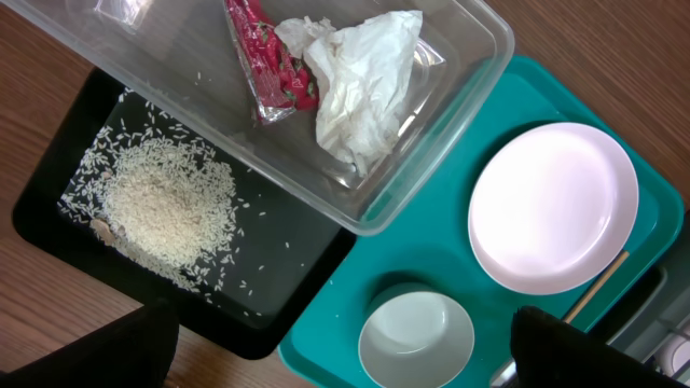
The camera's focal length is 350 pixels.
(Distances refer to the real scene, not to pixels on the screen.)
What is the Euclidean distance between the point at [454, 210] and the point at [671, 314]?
0.248 metres
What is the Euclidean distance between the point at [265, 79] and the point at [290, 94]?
0.024 metres
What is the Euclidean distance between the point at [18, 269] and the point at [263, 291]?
0.255 metres
